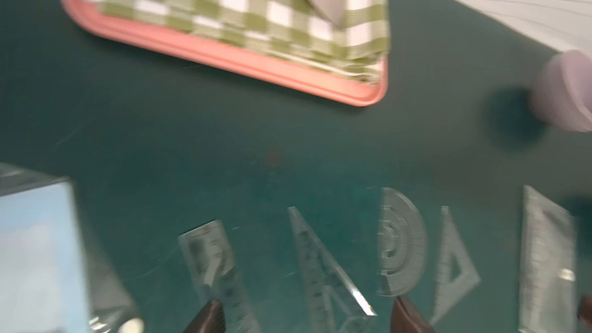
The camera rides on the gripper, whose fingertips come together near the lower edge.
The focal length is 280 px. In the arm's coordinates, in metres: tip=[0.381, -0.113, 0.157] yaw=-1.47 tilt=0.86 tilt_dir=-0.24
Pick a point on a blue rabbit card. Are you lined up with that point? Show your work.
Blue rabbit card: pixel (0, 290)
Going straight down, the gripper lands at: (238, 285)
Offset right in the picture ≈ -0.148 m
Offset up in the picture ≈ 0.001 m
Picture right, in the arm's axes = (cos(yaw), sin(yaw)) = (cos(-1.47), sin(-1.47)) = (0.101, -0.995)
Picture up, in the arm's axes = (-sin(yaw), cos(yaw)) = (0.995, 0.101)
Move = offset right × picture right + offset up × picture up = -0.148 × (0.101, -0.995) + 0.001 × (0.995, 0.101) = (-0.014, 0.147) m
New position = tip + move = (0.381, -0.113) + (-0.014, 0.147) = (0.367, 0.034) m
Length of the move = √((-0.014)² + 0.147²) = 0.148 m
Lined up (within 0.02 m)? 0.148 ≥ 0.02, so no
